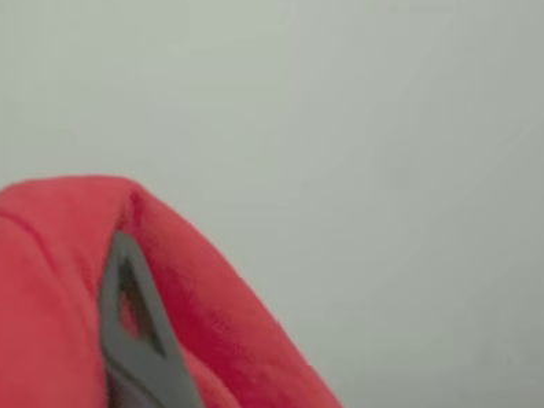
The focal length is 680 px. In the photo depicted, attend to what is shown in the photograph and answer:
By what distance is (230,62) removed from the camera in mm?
648

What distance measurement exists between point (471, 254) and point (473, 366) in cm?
12.4

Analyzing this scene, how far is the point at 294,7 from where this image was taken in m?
0.633

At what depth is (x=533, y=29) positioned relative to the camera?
63.7 centimetres

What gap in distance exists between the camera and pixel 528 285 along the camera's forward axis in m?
0.715

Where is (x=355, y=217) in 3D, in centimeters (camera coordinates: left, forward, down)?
(-7.6, 69.6, 1.3)

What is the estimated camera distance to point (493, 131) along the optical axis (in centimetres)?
66.7

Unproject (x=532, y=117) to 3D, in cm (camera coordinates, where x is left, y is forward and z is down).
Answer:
(-22.2, 66.2, -7.6)

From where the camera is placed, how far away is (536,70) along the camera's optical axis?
648 mm

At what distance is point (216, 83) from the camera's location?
0.655 metres

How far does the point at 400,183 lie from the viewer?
0.684m

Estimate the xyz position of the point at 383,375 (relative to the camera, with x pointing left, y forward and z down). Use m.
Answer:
(-0.112, 0.754, 0.180)

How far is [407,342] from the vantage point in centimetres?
74.1
